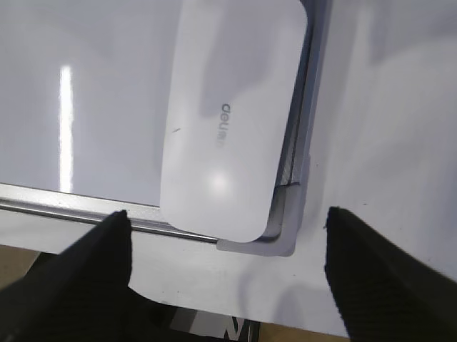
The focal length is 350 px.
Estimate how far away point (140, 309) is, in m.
0.270
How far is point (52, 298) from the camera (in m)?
0.070
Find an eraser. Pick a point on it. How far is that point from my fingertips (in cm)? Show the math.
Where the fingertips would meet: at (226, 231), depth ~ 12.1 cm
Eraser: at (232, 117), depth ~ 17.3 cm
Forward = object depth - fingertip depth = 17.3 - 12.1 = 5.2 cm
Right of the fingertips ~ 0.2 cm
Down from the fingertips ~ -4.6 cm
Straight-line distance = sqrt(forward**2 + right**2 + down**2) = sqrt(5.2**2 + 0.2**2 + (-4.6)**2) = 6.9 cm
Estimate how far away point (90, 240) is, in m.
0.094
